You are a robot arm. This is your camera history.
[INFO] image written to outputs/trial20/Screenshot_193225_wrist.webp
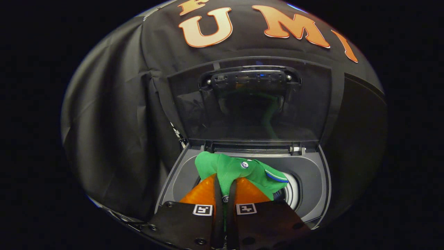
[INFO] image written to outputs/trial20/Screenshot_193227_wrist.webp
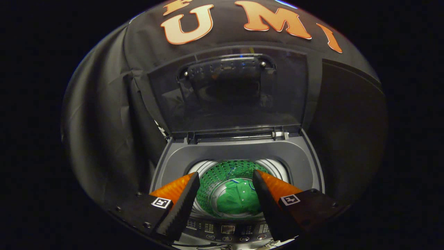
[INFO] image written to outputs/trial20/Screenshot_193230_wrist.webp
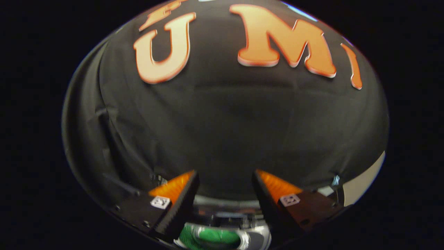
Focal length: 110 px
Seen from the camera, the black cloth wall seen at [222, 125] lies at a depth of 396 millimeters.
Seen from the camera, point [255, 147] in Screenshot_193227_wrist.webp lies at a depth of 246 millimeters.
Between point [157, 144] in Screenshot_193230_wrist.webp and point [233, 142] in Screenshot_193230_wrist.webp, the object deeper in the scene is point [157, 144] in Screenshot_193230_wrist.webp.
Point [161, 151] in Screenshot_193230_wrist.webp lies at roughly 547 millimeters from the camera.
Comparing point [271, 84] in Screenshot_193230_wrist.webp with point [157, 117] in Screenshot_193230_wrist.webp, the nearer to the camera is point [271, 84] in Screenshot_193230_wrist.webp.
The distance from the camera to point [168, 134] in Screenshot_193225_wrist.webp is 796 millimeters.
